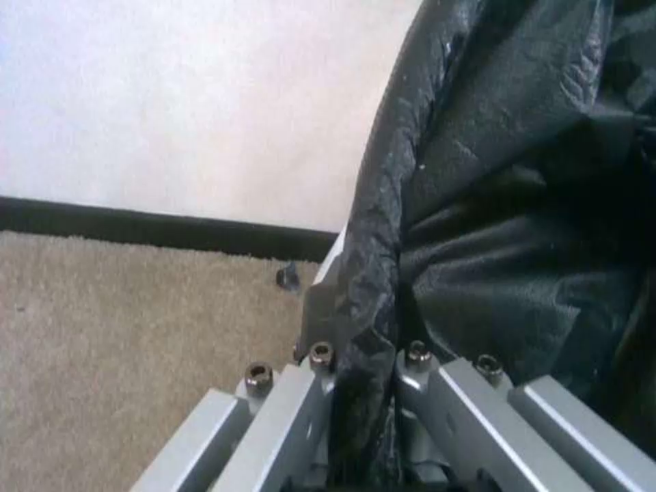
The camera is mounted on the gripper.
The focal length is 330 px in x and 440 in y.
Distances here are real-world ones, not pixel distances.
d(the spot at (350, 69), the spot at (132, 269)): 40.9 cm
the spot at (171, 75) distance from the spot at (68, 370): 32.4 cm
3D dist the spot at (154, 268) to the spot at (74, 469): 22.8 cm
